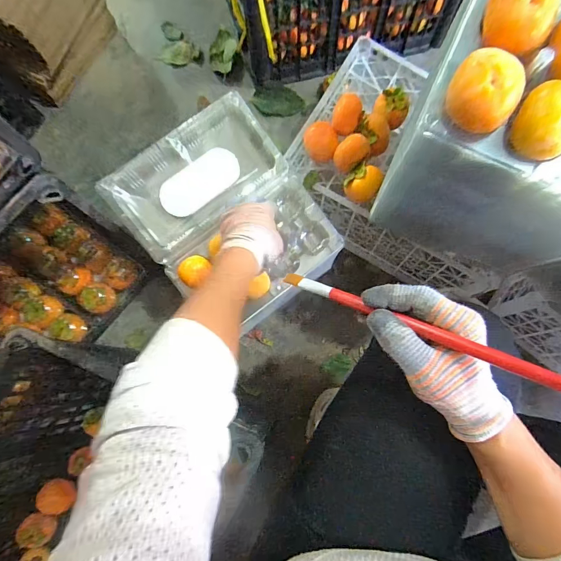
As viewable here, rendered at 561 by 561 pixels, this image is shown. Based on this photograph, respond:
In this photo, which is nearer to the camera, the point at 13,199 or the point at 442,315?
the point at 442,315

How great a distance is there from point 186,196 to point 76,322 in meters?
0.34

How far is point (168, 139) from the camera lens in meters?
0.59

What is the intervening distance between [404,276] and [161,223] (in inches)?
19.16

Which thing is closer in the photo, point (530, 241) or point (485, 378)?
point (485, 378)

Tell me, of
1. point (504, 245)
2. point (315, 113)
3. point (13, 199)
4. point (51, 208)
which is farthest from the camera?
point (51, 208)

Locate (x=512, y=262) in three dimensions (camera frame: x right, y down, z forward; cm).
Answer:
(37.0, -2.4, 52.1)

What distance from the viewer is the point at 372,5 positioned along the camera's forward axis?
31.84 inches

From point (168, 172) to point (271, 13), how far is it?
0.41m

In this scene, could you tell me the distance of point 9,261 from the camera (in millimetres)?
744

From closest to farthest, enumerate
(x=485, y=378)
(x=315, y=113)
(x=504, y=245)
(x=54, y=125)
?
(x=485, y=378), (x=504, y=245), (x=315, y=113), (x=54, y=125)

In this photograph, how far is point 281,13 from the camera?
0.78 metres

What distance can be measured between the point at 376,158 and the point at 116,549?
0.62m

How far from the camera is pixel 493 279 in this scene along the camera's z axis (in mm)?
571

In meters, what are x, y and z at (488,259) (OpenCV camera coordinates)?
(0.348, -0.031, 0.552)

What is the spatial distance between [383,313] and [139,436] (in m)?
0.19

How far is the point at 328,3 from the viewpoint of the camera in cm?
78.3

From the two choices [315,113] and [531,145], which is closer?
[531,145]

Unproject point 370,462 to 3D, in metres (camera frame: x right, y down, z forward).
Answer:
(0.133, 0.270, 0.465)

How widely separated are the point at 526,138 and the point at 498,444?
251 millimetres

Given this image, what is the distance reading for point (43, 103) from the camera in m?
0.87

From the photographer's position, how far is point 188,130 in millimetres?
607

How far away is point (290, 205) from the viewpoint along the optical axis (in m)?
0.63
